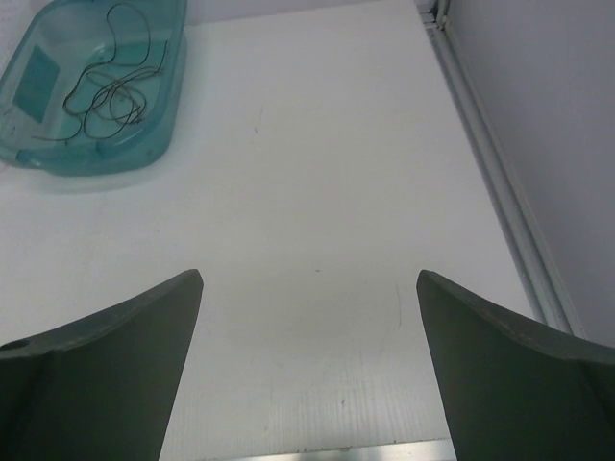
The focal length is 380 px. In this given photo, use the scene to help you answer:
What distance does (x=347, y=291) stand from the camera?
1.377ft

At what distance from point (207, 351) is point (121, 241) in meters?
0.192

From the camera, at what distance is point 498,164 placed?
503 millimetres

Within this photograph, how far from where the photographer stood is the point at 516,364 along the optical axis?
0.255 ft

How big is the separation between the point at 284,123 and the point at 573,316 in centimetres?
44.1

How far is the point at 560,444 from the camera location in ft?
0.222

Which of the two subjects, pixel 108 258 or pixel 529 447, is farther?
pixel 108 258

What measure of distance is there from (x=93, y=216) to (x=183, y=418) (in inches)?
11.64

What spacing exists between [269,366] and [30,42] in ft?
2.021

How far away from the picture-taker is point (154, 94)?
23.88 inches

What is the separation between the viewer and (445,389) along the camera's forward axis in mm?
119

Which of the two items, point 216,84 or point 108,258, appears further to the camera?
point 216,84

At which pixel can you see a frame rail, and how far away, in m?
(500, 181), 0.484 m

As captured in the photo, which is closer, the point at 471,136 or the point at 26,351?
the point at 26,351

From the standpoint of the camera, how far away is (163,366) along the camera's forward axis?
0.114 meters

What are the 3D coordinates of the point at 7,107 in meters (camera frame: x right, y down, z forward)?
(-0.421, -0.180, 0.519)

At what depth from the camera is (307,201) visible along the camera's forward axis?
1.587ft

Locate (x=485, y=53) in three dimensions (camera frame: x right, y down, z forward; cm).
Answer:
(26.9, -27.8, 56.5)
